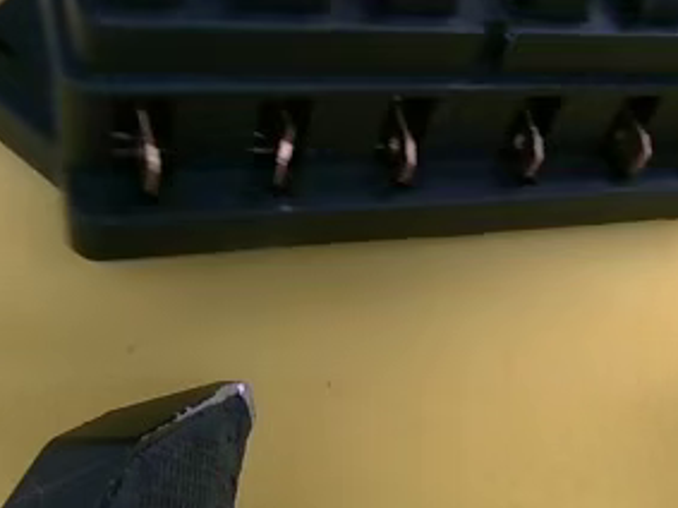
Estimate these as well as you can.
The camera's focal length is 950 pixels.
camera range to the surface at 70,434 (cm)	8.3
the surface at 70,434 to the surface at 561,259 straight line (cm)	7.9
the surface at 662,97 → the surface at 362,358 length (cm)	5.5
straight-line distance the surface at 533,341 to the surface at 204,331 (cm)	4.3
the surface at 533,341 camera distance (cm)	12.7
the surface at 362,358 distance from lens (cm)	12.2
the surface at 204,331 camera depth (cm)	12.1
